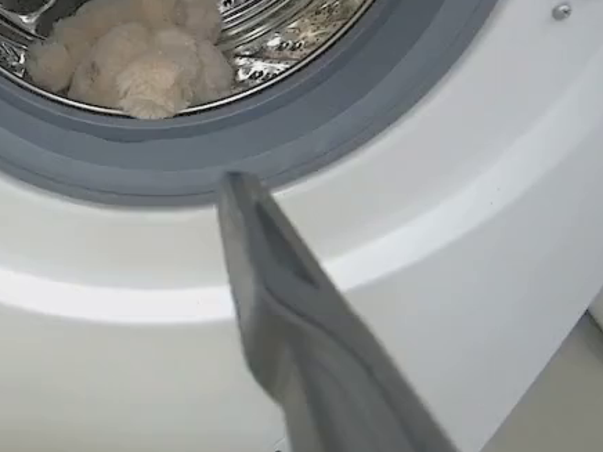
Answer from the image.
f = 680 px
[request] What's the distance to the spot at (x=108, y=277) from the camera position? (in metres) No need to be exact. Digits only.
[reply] 0.43
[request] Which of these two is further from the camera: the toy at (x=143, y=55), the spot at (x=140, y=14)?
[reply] spot at (x=140, y=14)
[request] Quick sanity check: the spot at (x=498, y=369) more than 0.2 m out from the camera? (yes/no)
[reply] yes
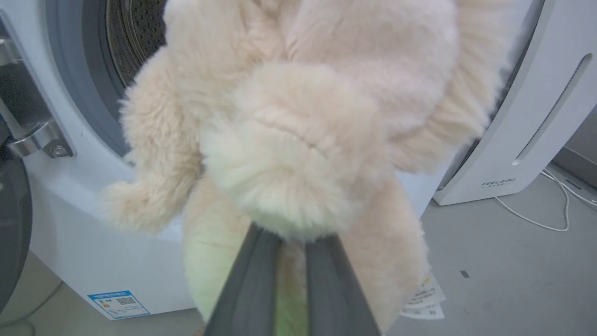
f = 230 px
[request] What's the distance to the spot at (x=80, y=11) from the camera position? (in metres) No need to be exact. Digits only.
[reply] 0.18
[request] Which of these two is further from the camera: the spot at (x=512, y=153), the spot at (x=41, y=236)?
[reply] spot at (x=512, y=153)
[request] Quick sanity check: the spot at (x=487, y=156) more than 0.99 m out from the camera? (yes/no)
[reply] no
